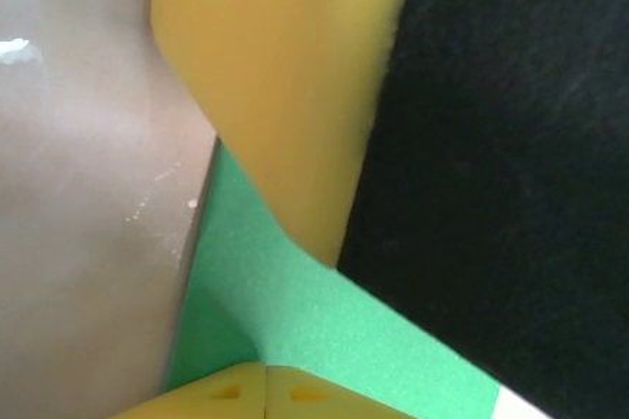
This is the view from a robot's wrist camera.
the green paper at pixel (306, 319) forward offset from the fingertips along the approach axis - 0.9 centimeters
